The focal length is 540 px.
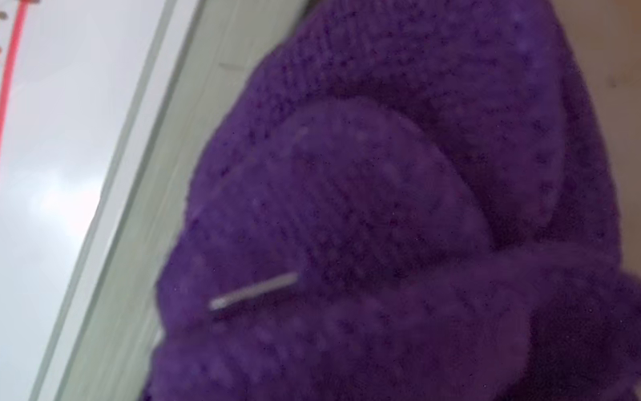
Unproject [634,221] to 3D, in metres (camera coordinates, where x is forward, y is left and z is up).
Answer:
(0.101, -0.054, -0.003)

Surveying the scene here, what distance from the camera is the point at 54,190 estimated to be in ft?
0.365

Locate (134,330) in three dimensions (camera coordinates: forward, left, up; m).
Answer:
(0.110, 0.038, -0.024)

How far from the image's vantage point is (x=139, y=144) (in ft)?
0.320

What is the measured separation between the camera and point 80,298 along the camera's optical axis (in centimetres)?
10.9

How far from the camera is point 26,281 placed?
120 mm

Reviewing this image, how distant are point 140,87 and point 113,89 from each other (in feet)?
0.034

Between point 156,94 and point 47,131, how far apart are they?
1.27 inches

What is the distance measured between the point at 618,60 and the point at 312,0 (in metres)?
0.052

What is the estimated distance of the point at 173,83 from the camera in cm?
9.2

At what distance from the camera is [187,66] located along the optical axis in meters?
0.091

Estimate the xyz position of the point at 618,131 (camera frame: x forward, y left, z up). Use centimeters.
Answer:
(9.7, -5.0, 1.2)

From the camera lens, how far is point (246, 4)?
0.086 meters

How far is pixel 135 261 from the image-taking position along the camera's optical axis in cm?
10.4

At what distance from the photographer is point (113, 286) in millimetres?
107
